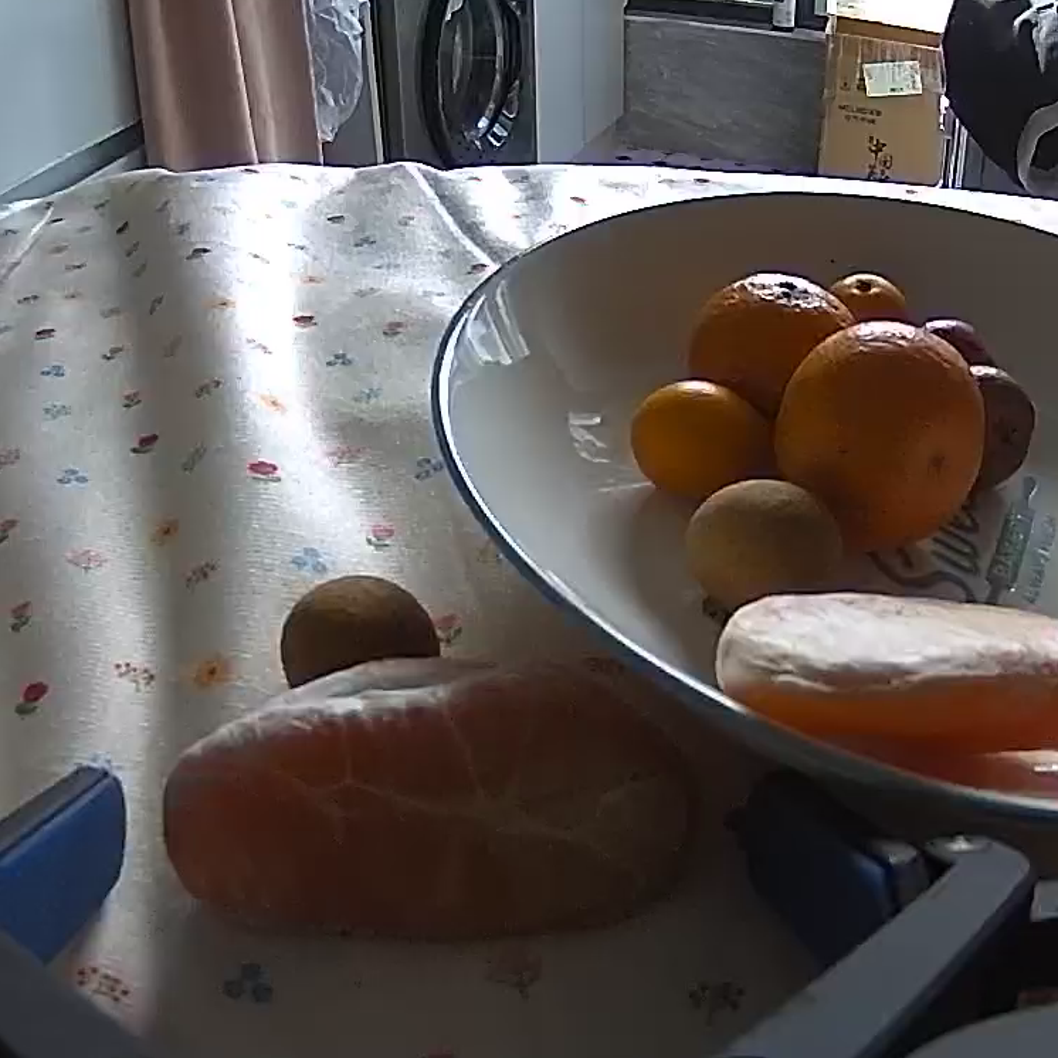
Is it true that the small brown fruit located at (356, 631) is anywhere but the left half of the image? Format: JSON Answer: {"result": "no"}
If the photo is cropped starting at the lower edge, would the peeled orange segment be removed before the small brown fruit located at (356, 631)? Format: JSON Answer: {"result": "yes"}
